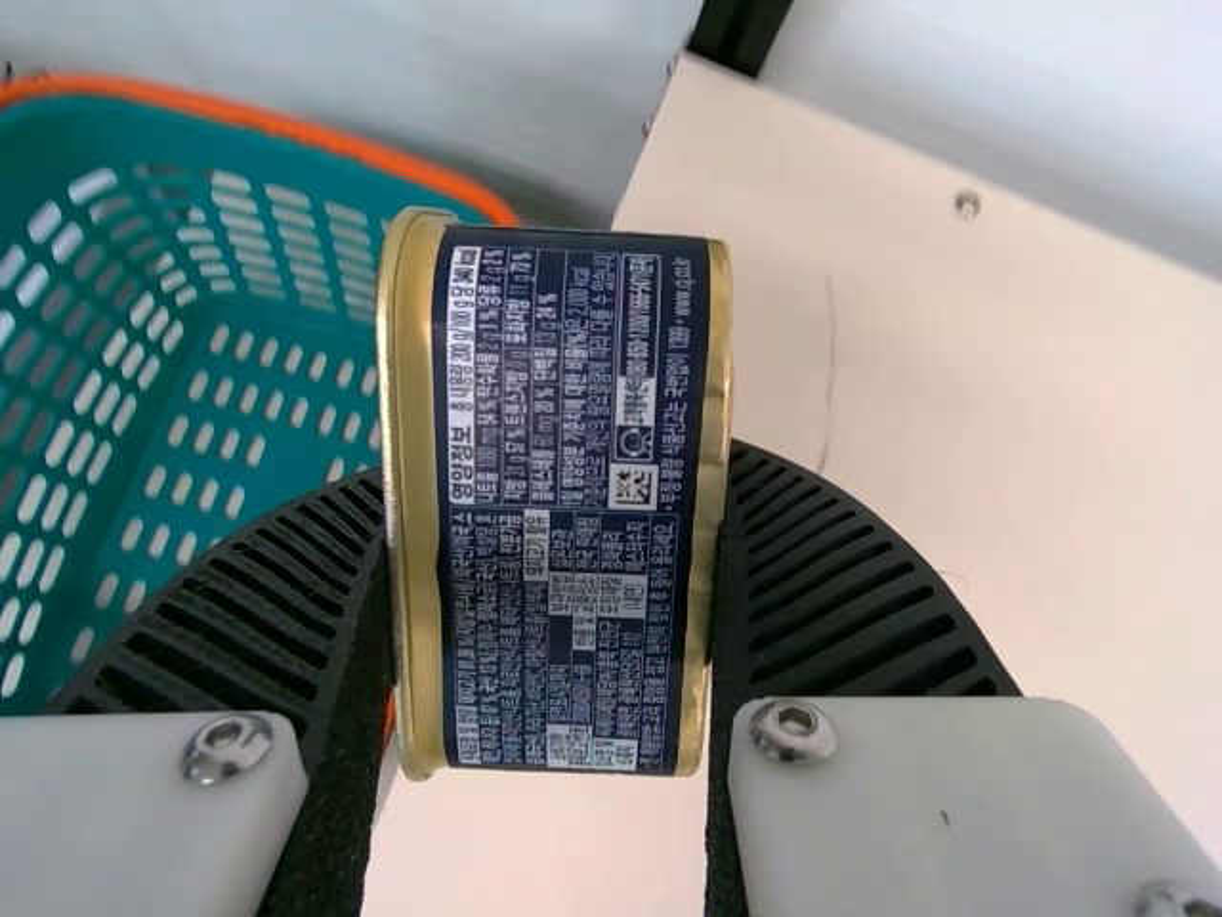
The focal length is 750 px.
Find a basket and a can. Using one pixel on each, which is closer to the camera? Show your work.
Basket: pixel (193, 237), depth: about 47.1 cm
Can: pixel (554, 362), depth: about 10.1 cm
Depths: 10.1 < 47.1
Answer: can
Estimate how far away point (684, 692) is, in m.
0.113
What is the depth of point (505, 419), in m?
0.103
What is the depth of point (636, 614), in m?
0.109
